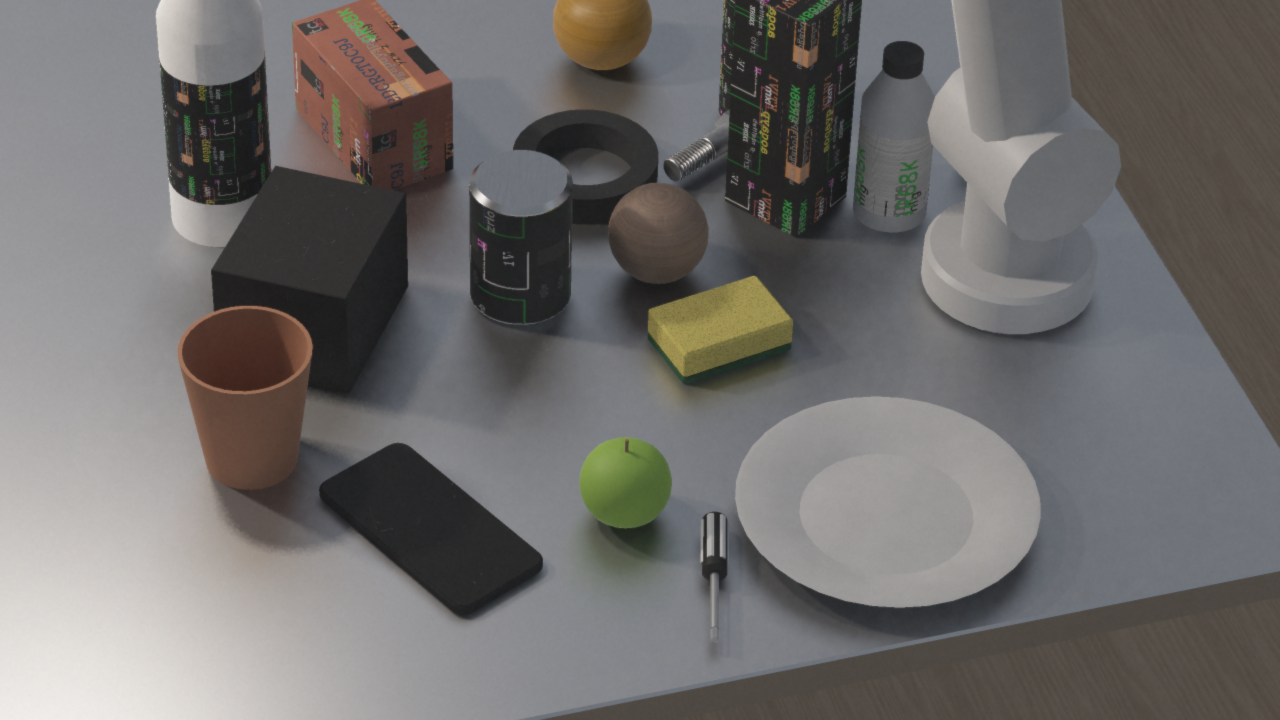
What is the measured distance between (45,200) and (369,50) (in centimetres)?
26.9

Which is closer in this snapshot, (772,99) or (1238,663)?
(772,99)

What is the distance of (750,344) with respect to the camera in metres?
2.59

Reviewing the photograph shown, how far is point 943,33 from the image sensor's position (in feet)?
9.56

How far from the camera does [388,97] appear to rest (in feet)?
8.84

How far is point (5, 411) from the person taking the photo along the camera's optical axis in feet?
8.36

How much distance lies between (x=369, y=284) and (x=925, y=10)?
0.61m

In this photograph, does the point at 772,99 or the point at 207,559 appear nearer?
the point at 207,559

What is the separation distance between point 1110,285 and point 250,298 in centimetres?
63.8

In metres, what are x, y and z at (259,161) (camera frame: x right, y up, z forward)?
(-0.279, 0.146, 2.657)

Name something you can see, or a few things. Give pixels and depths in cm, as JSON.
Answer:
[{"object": "box", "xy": [320, 265], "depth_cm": 253.7}, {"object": "screwdriver", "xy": [714, 561], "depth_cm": 242.6}]

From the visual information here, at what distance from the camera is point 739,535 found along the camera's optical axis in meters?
2.47

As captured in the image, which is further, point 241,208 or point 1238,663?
point 1238,663

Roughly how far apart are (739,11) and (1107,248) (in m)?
0.34

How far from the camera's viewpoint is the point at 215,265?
2.53m

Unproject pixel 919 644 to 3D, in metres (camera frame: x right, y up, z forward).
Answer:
(0.185, -0.189, 2.402)

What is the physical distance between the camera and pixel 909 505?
249.2 cm

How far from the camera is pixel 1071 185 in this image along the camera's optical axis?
2.57 metres
